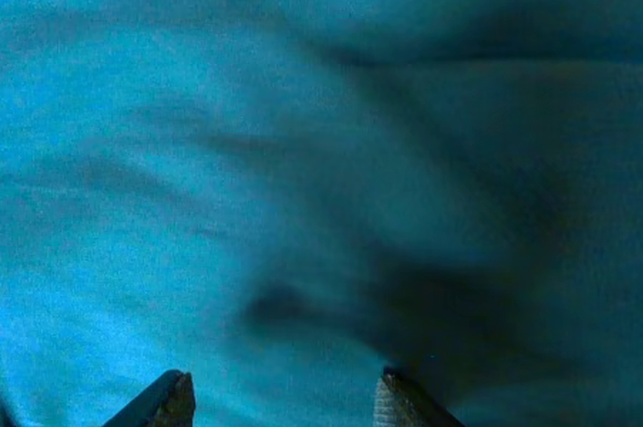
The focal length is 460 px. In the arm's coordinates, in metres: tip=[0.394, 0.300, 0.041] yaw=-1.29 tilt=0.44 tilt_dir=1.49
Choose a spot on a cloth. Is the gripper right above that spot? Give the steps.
Cloth: pixel (294, 180)
Going straight down, the gripper lands at: (329, 331)
Gap right in the picture: about -0.011 m
Gap up in the picture: about 0.038 m
Picture right, in the arm's axes = (cos(yaw), sin(yaw)) = (cos(-1.29), sin(-1.29)) = (0.277, -0.961)
Picture up, in the arm's axes = (-sin(yaw), cos(yaw)) = (0.961, 0.277)
Move = gap right * picture right + gap up * picture up = -0.011 * (0.277, -0.961) + 0.038 * (0.961, 0.277) = (0.033, 0.021) m
New position = tip + move = (0.394, 0.300) + (0.033, 0.021) = (0.427, 0.321) m
Length of the move = sqrt(0.033^2 + 0.021^2) = 0.039 m
Lined up (within 0.02 m)? 0.039 >= 0.02, so no
